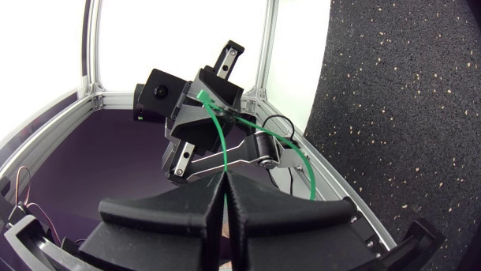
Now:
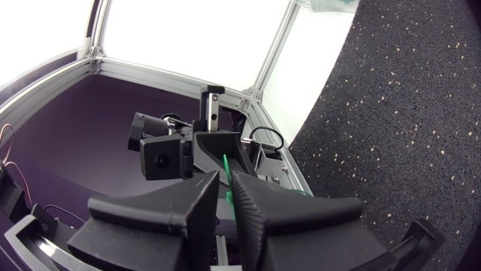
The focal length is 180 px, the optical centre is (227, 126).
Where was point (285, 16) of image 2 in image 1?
[268, 10]
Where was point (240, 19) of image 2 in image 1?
[225, 25]
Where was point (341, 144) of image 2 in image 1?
[353, 115]
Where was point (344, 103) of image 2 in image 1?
[345, 75]
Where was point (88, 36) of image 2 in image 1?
[84, 74]
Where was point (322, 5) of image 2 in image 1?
out of view
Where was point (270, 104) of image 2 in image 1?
[275, 99]
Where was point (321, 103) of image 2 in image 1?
[323, 82]
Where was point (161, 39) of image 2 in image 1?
[155, 62]
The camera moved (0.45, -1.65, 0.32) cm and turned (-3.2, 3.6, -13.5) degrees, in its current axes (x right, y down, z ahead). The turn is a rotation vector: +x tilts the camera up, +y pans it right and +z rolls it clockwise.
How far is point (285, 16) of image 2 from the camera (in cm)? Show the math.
In image 1: (268, 10)
Lens distortion: too large to triangulate
Depth by eye ≈ 59.4 cm
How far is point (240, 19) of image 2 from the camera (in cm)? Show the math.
In image 1: (225, 25)
Lens distortion: too large to triangulate
Depth by eye ≈ 62.1 cm
